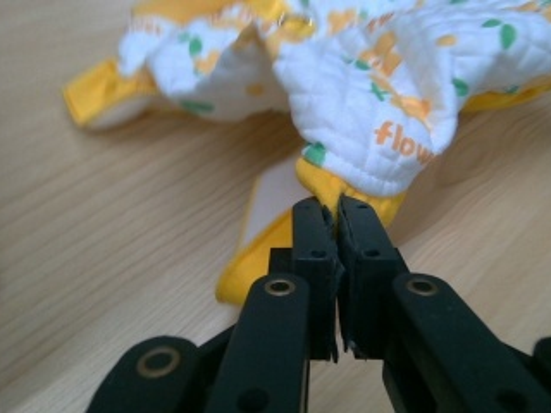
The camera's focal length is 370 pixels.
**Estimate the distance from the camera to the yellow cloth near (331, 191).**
4.5 in

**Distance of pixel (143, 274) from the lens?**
6.2 in

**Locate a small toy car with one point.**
small toy car not visible

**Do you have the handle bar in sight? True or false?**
false

